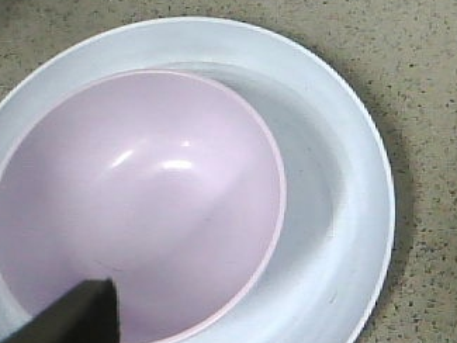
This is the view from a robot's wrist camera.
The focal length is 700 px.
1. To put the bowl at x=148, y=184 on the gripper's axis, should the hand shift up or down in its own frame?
down
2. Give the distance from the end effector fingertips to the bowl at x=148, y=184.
26.3 cm
